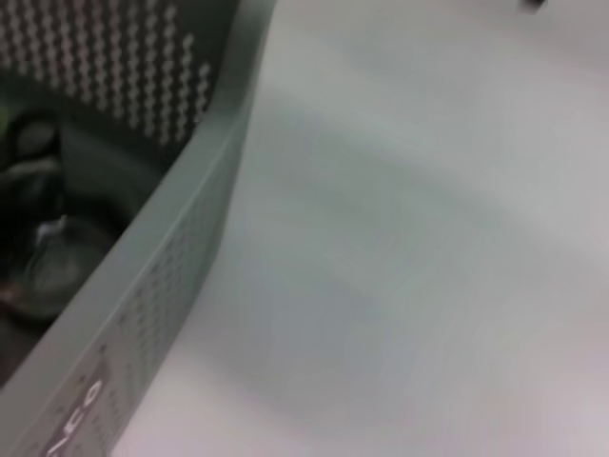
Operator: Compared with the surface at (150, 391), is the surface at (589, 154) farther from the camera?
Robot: yes
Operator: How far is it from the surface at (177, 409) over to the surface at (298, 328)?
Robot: 7.5 centimeters
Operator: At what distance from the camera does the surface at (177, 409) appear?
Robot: 27.7 centimeters
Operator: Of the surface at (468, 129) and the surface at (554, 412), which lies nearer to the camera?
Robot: the surface at (554, 412)
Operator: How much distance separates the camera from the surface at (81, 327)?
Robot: 13.2 centimeters
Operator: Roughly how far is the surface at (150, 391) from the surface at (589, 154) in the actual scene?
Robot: 36.8 centimeters
